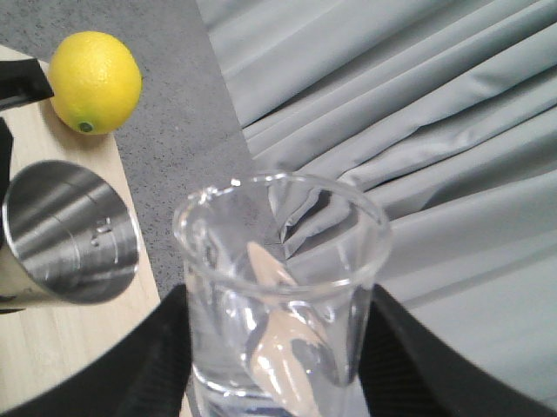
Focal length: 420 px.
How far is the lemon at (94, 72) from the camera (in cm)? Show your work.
Actual size ≈ 7.5 cm
Endpoints: (94, 31), (94, 134)
Size in pixels = 134 - 31 = 103 px
Depth = focal length × actual size / size in pixels = 420 × 7.5 / 103 = 30.6 cm
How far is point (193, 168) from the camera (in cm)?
51.7
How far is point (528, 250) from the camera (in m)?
0.570
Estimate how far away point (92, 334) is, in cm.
28.0
